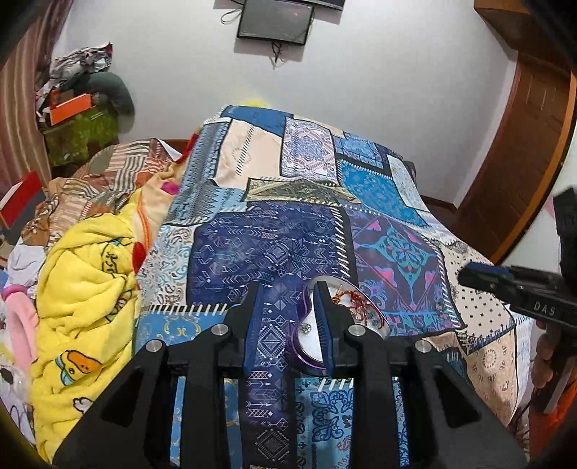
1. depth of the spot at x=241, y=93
115.9 cm
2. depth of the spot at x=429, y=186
174.9 cm
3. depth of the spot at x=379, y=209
51.8 cm
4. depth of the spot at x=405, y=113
127.6 cm
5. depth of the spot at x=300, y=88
117.2 cm
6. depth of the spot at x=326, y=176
60.0 cm
